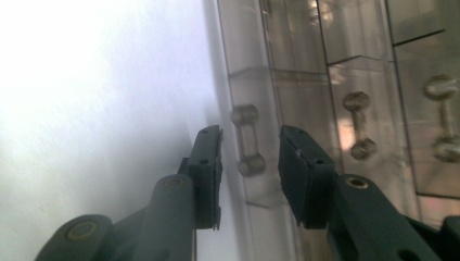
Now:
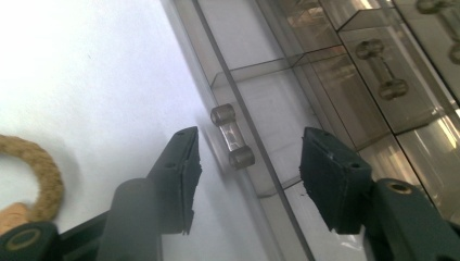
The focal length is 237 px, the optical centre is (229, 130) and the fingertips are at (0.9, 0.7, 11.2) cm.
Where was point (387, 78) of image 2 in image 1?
[363, 137]
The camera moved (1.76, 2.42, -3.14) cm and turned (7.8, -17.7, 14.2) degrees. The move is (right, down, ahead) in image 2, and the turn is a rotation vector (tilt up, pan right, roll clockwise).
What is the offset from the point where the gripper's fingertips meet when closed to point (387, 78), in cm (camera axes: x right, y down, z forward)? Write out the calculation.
Same point in image 1: (363, 137)
Lens distortion: small
Without the rotation = (363, 137) rotated by (-7.8, 17.7, -14.2) degrees = (486, 122)
Shift in x = 486 - 387 = 99 px
Pixels from centre = 486 - 229 = 257 px
Depth = (focal length * move right - pixels from centre * move ahead) / shift = (237 * 1.76 - 257 * (-3.14)) / 99 = (417.12 - (-806.98)) / 99 = 1224.1 / 99 = 12.4 cm
Right of the camera = (x - centre x) * depth / focal length = (387 - 229) * 12.4 / 237 = 8.3 cm
Down from the camera = (y - centre y) * depth / focal length = (78 - 130) * 12.4 / 237 = -2.7 cm
From the fingertips = (right, down, depth) - fingertips = (8.3, -2.7, 12.4) - (0.9, 0.7, 11.2) = (7.4, -3.4, 1.2) cm
Between the fingers? no
